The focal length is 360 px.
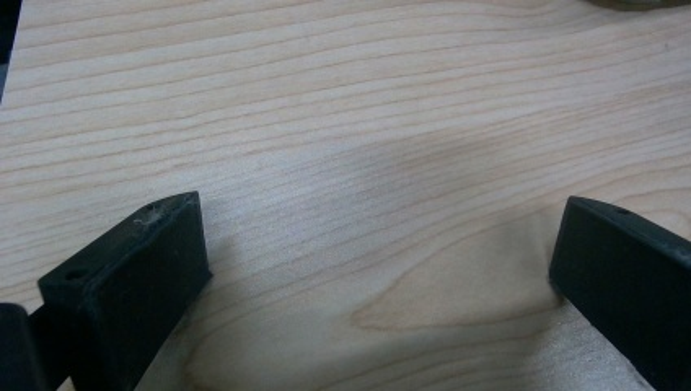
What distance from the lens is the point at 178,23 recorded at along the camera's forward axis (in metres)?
0.14

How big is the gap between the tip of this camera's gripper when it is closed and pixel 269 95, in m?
0.06

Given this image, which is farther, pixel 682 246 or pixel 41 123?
pixel 41 123

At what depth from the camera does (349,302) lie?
0.09 m

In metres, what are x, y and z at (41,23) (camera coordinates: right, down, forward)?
(-0.116, -0.066, 0.135)

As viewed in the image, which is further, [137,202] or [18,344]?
[137,202]

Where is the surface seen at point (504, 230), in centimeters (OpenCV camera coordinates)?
(4.6, 1.0, 10.1)

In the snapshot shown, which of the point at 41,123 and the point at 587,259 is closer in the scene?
the point at 587,259

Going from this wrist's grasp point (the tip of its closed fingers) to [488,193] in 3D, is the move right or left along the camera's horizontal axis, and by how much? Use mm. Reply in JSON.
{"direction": "right", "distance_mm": 33}

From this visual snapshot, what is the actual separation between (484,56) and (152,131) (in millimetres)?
119

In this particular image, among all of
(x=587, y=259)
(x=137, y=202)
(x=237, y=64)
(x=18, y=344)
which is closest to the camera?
(x=18, y=344)

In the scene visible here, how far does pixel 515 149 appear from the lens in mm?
113

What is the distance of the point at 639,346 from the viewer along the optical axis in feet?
0.21

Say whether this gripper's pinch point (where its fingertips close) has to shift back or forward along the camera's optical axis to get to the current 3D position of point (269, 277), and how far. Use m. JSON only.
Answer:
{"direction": "back", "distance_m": 0.018}

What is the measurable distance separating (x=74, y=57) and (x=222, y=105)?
2.40 inches

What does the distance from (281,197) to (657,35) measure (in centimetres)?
15.5

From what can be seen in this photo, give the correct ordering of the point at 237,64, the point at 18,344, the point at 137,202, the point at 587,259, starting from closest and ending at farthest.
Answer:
the point at 18,344 < the point at 587,259 < the point at 137,202 < the point at 237,64

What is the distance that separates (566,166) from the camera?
11.0 centimetres

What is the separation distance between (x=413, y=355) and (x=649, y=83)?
0.13 metres

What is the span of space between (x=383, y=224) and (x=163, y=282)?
0.190 feet

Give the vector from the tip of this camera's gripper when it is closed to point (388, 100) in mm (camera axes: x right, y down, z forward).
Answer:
(5, -40, 8)

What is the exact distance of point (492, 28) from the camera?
13.6 centimetres

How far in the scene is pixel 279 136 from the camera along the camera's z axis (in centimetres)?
11.5

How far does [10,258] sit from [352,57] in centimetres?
12.1

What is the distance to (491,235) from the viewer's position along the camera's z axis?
10.1 centimetres

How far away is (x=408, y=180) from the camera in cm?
10.8

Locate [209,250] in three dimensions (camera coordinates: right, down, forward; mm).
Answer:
(-38, 15, 98)
